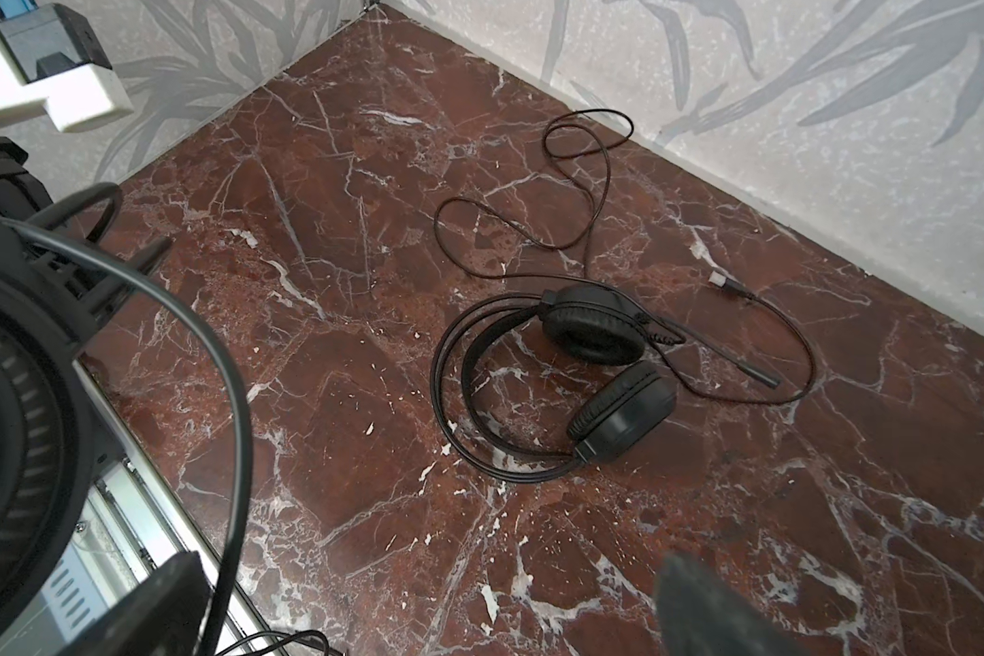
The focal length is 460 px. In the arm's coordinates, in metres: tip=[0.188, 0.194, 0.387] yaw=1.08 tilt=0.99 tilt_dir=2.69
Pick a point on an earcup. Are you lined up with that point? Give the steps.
Earcup: at (629, 382)
Going straight down, the gripper lands at: (447, 589)
Gap right in the picture ≈ 0.166 m
Gap up in the picture ≈ 0.144 m
Picture right, in the arm's axes = (cos(yaw), sin(yaw)) = (cos(1.08), sin(1.08)) = (0.471, 0.882)
Picture up, in the arm's axes = (-sin(yaw), cos(yaw)) = (-0.882, 0.471)
Move = gap right × picture right + gap up × picture up = 0.166 × (0.471, 0.882) + 0.144 × (-0.882, 0.471) = (-0.049, 0.214) m
Goal = tip + move = (0.188, 0.194) + (-0.049, 0.214) = (0.139, 0.408) m
Length of the move = √((-0.049)² + 0.214²) = 0.220 m
Lined up (within 0.02 m)? 0.220 ≥ 0.02, so no
